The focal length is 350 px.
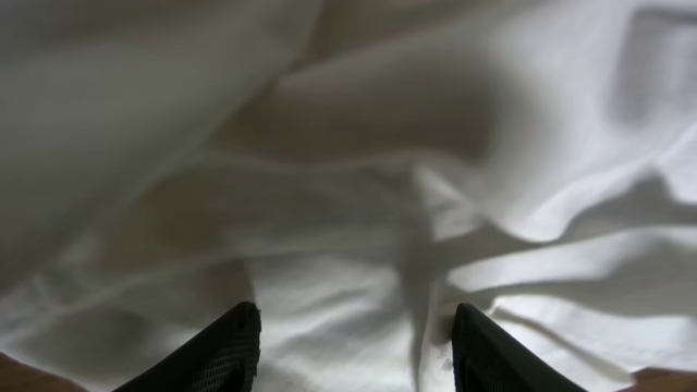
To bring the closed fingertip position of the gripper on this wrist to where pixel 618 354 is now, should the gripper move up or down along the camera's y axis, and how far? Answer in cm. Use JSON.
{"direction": "down", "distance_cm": 2.0}

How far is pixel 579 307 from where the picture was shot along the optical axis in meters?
0.113

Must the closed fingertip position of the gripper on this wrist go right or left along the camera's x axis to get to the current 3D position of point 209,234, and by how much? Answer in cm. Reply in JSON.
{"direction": "left", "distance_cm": 3.7}

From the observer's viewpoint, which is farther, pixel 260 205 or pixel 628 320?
pixel 628 320

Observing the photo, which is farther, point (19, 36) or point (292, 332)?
point (292, 332)

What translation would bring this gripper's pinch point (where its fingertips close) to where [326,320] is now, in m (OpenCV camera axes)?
(-0.007, 0.003, 0.010)

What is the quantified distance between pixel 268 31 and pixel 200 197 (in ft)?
0.147

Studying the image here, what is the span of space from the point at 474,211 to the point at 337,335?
5.5cm

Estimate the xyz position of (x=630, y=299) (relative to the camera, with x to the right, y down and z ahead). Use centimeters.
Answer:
(9.1, 3.4, 11.4)

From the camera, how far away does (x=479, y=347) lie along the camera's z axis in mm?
74

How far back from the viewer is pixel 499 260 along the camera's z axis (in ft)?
0.348

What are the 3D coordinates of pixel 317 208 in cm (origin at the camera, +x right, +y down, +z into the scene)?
(-0.9, 0.3, 9.7)

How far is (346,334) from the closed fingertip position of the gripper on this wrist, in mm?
15

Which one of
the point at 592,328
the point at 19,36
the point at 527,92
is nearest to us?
the point at 19,36

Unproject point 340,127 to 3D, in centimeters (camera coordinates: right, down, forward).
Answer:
(-0.3, -1.8, 9.2)

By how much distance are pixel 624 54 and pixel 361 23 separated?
0.072 m

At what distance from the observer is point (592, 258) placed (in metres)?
0.109

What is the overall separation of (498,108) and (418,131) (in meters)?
0.023

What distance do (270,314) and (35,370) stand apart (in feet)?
0.204

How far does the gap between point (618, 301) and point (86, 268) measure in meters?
0.157

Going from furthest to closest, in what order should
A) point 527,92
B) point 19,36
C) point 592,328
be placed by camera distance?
point 592,328 > point 527,92 > point 19,36

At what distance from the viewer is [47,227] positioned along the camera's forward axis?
85mm

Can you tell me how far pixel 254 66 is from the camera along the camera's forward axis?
87 millimetres

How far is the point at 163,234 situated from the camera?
0.091 m

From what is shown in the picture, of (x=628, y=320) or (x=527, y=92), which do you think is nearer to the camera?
(x=527, y=92)

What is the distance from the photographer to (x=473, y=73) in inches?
3.68

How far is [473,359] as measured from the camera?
7.8 centimetres
